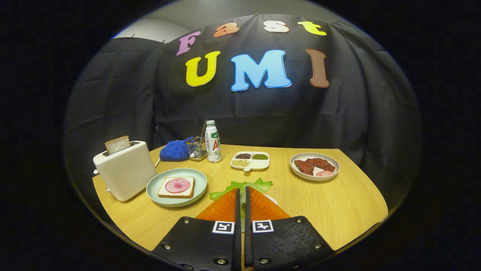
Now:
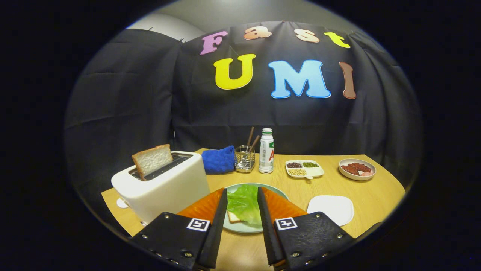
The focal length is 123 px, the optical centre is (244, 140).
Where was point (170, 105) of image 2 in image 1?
[152, 102]
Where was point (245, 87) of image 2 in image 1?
[210, 83]
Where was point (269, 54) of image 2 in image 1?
[233, 48]
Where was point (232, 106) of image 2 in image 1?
[198, 101]
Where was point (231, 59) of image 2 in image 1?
[200, 58]
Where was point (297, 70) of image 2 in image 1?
[257, 62]
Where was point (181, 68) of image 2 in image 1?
[161, 69]
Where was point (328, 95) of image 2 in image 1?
[288, 84]
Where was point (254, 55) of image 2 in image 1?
[218, 52]
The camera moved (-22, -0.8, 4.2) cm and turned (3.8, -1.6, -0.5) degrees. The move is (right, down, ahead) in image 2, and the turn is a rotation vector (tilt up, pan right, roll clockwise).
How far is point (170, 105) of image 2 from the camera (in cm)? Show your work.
In image 1: (152, 102)
Lens distortion: too large to triangulate
Depth by eye: about 93.7 cm
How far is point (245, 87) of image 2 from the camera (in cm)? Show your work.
In image 1: (210, 83)
Lens distortion: too large to triangulate
Depth by eye: about 72.5 cm
